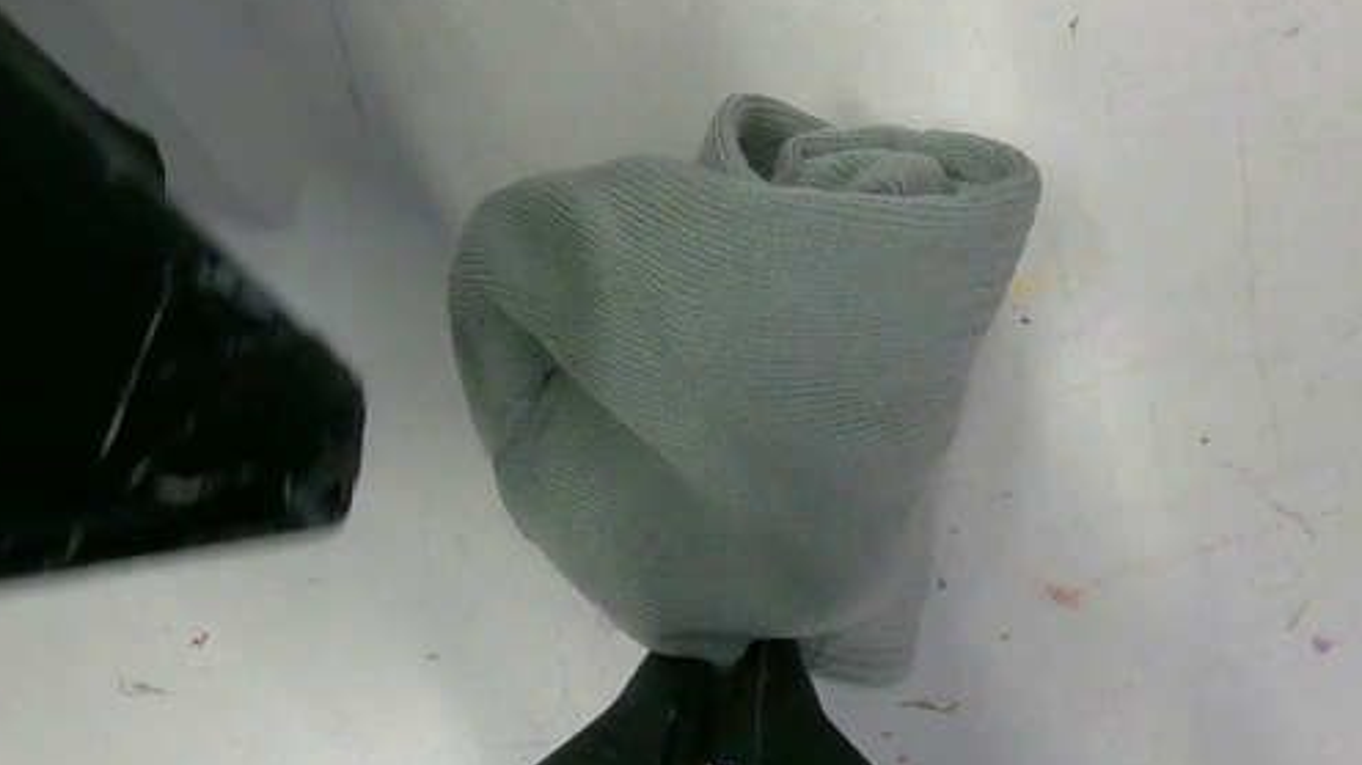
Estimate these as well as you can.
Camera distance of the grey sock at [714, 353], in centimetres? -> 10 centimetres
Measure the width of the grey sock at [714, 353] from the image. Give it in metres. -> 0.06 metres
